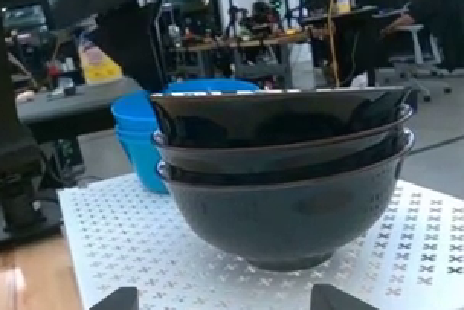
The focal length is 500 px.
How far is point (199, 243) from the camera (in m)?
0.291
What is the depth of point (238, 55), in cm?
399.4
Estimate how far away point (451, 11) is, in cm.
357.2
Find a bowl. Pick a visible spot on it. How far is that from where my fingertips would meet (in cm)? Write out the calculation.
Where the fingertips would meet: pixel (229, 306), depth ≈ 10.9 cm
Bowl: pixel (280, 225), depth ≈ 19.9 cm
Ahead = object depth - fingertip depth = 19.9 - 10.9 = 9.0 cm
Right of the fingertips ≈ 2.9 cm
Down from the fingertips ≈ -1.7 cm
Total distance = sqrt(ahead^2 + right^2 + down^2) = sqrt(9.0^2 + 2.9^2 + (-1.7)^2) = 9.6 cm
